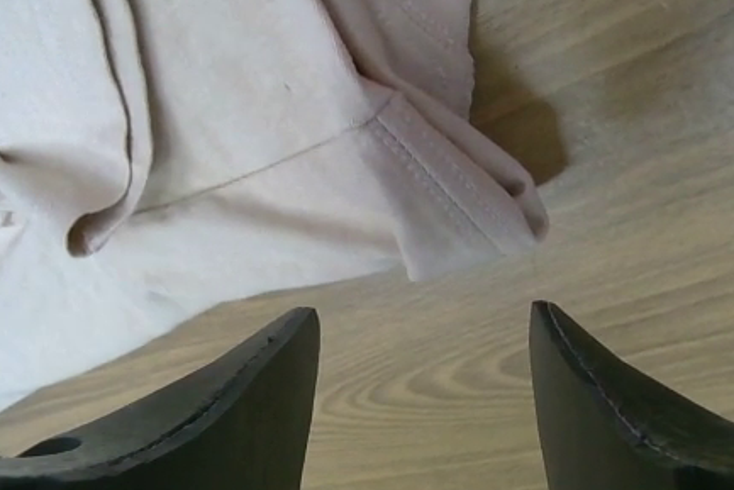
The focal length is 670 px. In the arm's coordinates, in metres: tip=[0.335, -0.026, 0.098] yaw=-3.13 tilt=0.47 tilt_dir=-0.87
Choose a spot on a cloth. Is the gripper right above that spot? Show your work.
Cloth: pixel (189, 73)
Where the gripper would land: (465, 245)
Error right in the image ≈ -0.084 m
Error up in the image ≈ 0.038 m
Image right, in the arm's axes = (cos(yaw), sin(yaw)) = (cos(-3.13), sin(-3.13)) = (-1.000, -0.012)
Image up, in the arm's axes = (-sin(yaw), cos(yaw)) = (0.012, -1.000)
Move = error right * image right + error up * image up = -0.084 * (-1.000, -0.012) + 0.038 * (0.012, -1.000) = (0.084, -0.037) m
New position = tip + move = (0.335, -0.026) + (0.084, -0.037) = (0.419, -0.063) m
Distance to move = sqrt(0.084^2 + (-0.037)^2) = 0.092 m
Lined up (within 0.02 m)? 0.092 >= 0.02, so no
